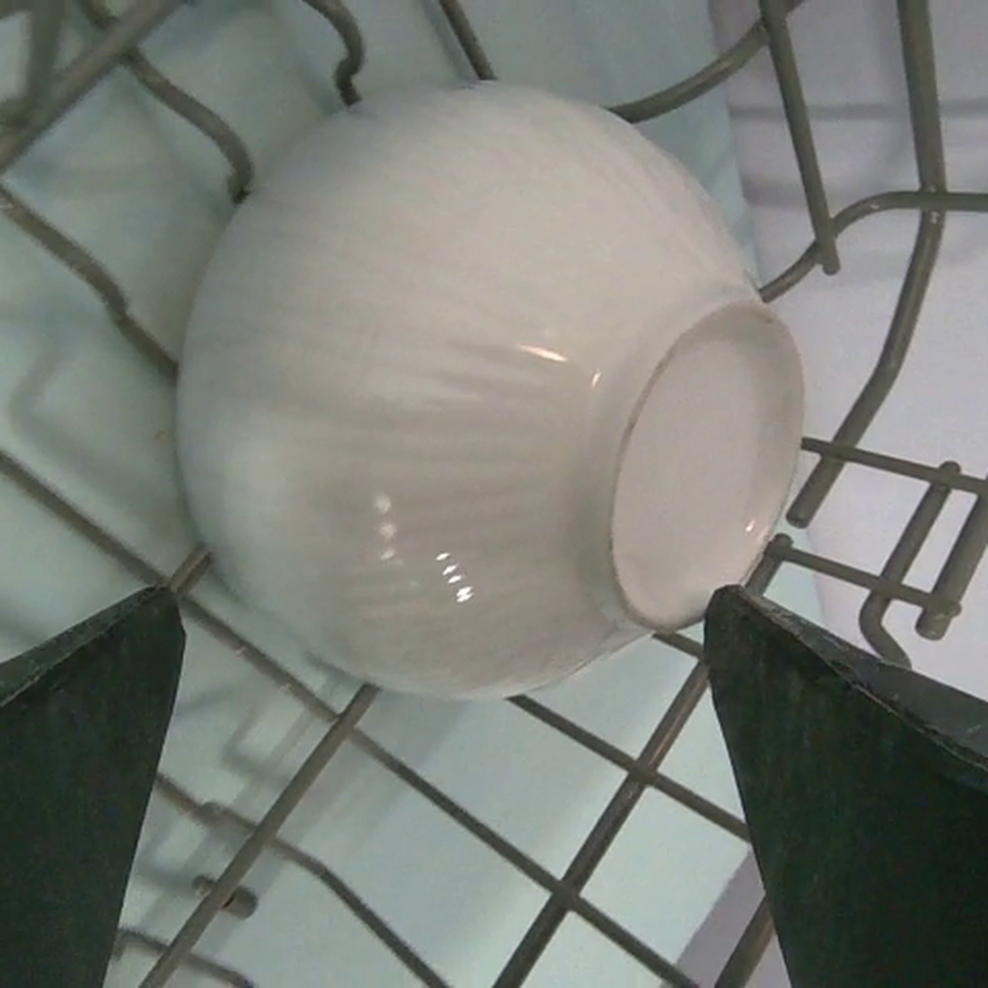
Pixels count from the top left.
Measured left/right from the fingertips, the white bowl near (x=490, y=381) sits 7mm to the right.
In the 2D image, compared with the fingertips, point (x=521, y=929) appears lower.
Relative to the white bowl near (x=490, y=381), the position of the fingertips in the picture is lower.
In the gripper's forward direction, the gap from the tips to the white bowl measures 6mm.
